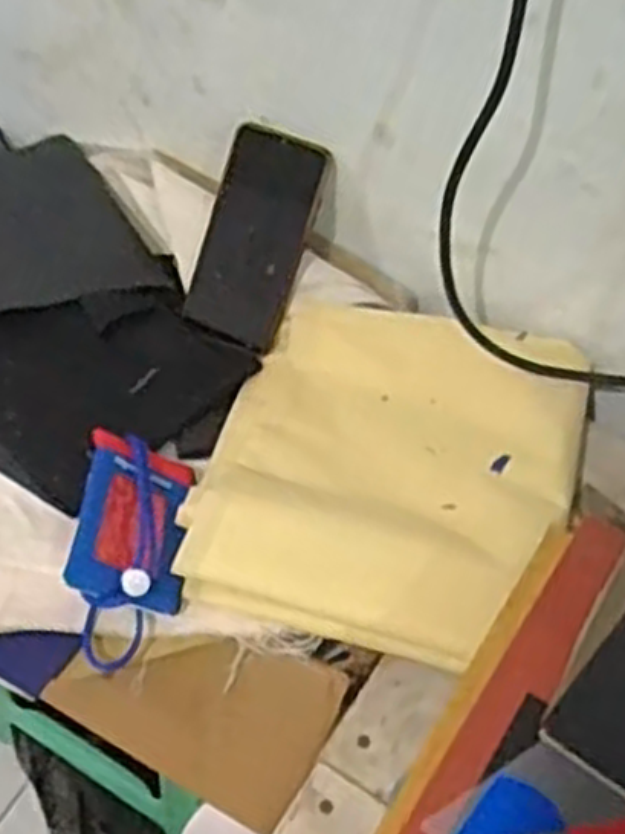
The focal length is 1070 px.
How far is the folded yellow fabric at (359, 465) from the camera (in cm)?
74.1
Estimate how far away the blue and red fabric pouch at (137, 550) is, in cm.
69.0
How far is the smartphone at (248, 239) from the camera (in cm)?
83.1
